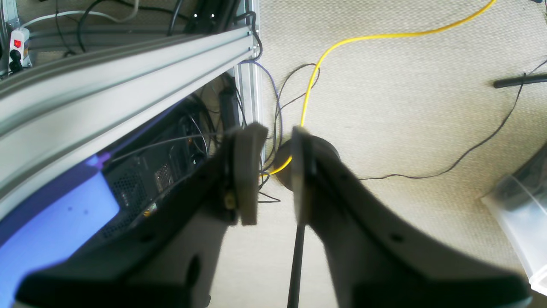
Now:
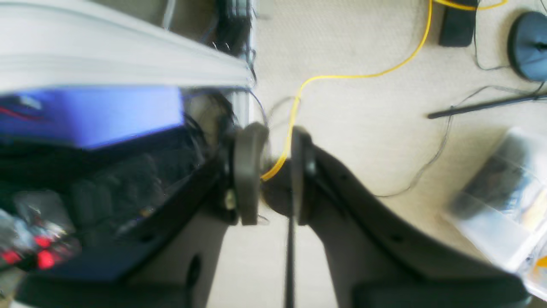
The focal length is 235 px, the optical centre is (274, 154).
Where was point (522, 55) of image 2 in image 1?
out of view
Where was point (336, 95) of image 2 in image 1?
[368, 59]
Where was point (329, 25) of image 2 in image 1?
out of view
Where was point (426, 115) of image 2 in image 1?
[492, 83]
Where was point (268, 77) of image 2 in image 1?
[278, 39]
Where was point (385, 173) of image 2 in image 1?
[422, 153]
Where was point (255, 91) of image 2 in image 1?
[262, 59]
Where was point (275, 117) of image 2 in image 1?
[289, 89]
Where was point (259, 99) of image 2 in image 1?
[267, 67]
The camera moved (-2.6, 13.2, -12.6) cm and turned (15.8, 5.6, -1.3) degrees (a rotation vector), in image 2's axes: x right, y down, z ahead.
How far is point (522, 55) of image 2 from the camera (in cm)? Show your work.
Match in image 1: out of view, so can't triangulate
Depth by eye: about 66.7 cm
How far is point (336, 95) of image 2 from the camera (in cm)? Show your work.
Match in image 1: (368, 59)
Lens distortion: small
Without the rotation = (368, 59) rotated by (-15.8, -5.6, 1.3) degrees = (338, 132)
Disparity in y = 132 - 95 = 37 px
Pixels from centre = 132 - 154 = -22 px
Depth = (focal length * move down - pixels from centre * move ahead) / disparity = (235 * 13.2 - (-22) * (-12.6)) / 37 = (3102 - 277.2) / 37 = 2824.8 / 37 = 76.3 cm
